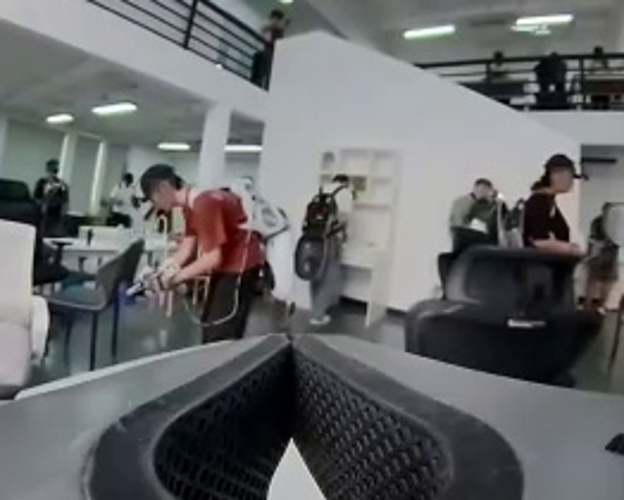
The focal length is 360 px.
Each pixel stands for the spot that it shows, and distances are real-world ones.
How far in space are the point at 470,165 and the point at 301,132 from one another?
2102mm

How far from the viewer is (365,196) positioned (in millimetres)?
4026

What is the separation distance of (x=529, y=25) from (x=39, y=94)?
927.0 centimetres

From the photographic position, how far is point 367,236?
4056 millimetres

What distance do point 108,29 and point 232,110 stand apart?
189.7cm

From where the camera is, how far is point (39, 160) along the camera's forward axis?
5.502m

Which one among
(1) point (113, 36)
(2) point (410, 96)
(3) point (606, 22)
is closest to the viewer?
(1) point (113, 36)

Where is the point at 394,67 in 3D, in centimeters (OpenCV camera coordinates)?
(100.2, -208.6, 381.2)

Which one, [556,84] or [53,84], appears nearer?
[53,84]

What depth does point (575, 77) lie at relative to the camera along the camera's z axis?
4384 mm

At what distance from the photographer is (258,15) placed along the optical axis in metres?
6.022

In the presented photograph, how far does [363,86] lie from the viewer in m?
3.993

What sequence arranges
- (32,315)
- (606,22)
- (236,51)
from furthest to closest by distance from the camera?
(606,22)
(236,51)
(32,315)

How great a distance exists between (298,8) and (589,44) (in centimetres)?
638.4

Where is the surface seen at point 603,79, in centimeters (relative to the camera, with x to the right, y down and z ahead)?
(428.9, -218.6, 407.5)

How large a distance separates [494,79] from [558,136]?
2700mm

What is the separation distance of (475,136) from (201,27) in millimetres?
3475

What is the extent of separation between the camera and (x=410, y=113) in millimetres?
3774

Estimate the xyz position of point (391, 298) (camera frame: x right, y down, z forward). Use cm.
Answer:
(86.9, 54.6, 401.6)

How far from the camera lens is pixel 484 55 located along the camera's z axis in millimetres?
7053

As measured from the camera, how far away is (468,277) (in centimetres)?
86.7

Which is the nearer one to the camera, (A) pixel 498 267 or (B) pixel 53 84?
(A) pixel 498 267
